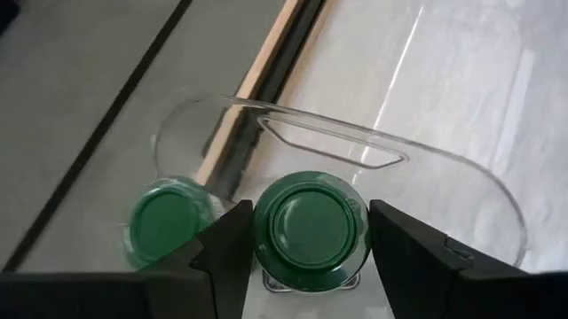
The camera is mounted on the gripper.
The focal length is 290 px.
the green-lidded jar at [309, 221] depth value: 9 cm
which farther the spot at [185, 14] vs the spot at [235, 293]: the spot at [185, 14]
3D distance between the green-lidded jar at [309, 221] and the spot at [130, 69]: 162 cm
